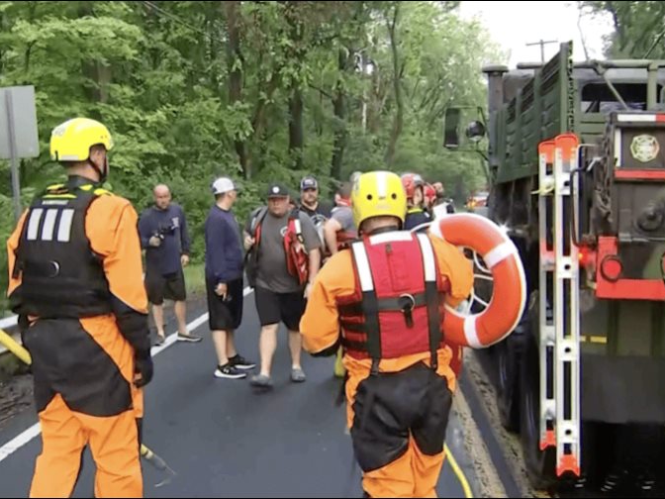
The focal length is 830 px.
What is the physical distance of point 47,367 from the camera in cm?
341

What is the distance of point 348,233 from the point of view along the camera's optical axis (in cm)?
641

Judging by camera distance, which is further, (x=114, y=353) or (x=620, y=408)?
(x=620, y=408)

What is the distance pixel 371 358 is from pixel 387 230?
52 centimetres

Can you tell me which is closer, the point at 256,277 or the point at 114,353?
the point at 114,353

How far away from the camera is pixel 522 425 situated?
5.40m

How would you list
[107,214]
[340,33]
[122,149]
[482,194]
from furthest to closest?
[482,194], [340,33], [122,149], [107,214]

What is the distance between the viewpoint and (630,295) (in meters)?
3.70

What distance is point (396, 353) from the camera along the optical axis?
126 inches

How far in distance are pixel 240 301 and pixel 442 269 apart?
12.8 ft

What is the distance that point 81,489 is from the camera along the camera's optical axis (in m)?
3.73

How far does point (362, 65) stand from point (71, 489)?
4.91 meters

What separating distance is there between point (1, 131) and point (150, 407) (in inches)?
111

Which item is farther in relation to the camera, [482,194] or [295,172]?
[482,194]

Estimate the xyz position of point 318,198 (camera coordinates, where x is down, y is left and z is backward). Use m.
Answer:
(-0.51, 0.14, -8.36)

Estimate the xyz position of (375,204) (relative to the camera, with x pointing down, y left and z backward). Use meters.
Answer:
(-0.18, -0.17, -3.29)

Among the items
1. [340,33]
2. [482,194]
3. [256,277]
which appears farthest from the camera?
[482,194]

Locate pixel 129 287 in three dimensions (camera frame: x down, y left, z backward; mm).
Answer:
(155, 828, -3388)

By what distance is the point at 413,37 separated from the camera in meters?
16.9

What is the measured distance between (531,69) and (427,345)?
14.1ft

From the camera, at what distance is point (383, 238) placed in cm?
325

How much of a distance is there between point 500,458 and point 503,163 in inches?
90.7

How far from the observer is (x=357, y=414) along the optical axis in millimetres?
3303
